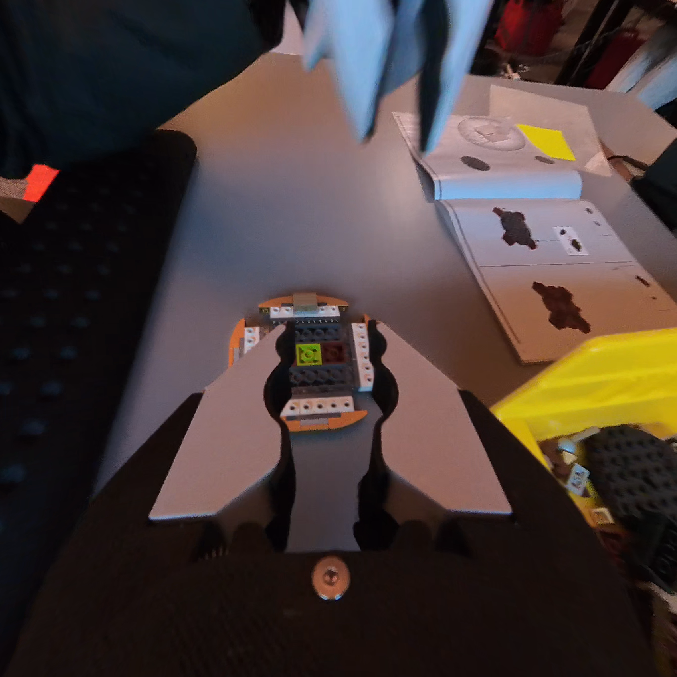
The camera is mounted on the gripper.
Estimate depth: the lego build at <318, 360>. Give it in inches. Number only.
8.2
From this vantage point, how far off is the table at <285, 219> in inches? Number only.
11.8
What is the direct line distance between the lego build at <318, 360> and the table at <285, 219> in inches? Number only.
6.1
The surface at <173, 104> vs the surface at <308, 378>: is the first one farther from the camera? Yes or no?
Yes.
What's the z-distance of the surface at <34, 4> from the camera in inches? Number only.
7.8
The surface at <541, 76> vs the surface at <269, 414>: how much deeper into the scene is the first in inches? Number only.
105.2
